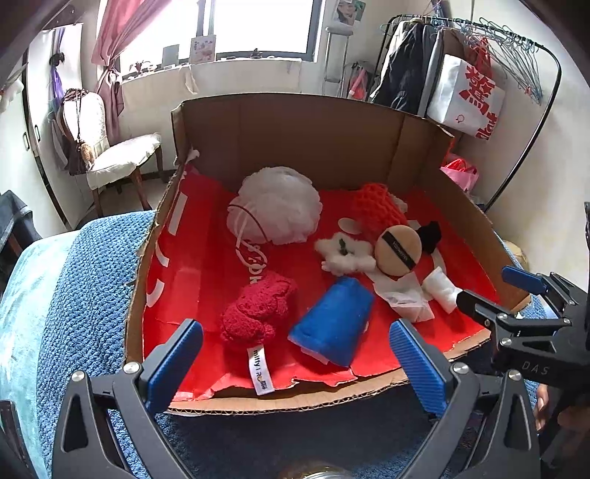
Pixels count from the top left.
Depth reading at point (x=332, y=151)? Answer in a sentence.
Looking through the camera, point (x=332, y=151) is about 0.273 m away.
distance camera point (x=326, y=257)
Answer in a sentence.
Seen from the camera, point (x=326, y=257) lies at a depth of 0.214 m.
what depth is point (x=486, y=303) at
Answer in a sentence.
The depth of point (x=486, y=303) is 0.117 m.
